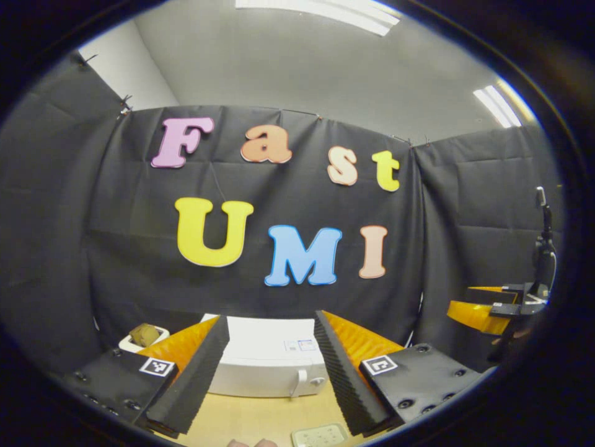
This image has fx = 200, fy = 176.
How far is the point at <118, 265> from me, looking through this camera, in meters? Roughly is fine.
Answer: 0.62 meters
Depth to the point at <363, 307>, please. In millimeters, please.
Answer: 1013 millimeters
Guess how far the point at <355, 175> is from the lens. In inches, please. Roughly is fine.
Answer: 43 inches
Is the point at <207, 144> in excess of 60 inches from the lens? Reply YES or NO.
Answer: NO
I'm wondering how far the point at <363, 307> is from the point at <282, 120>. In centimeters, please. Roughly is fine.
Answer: 133 centimeters
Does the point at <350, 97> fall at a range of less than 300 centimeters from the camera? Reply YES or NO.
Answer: YES
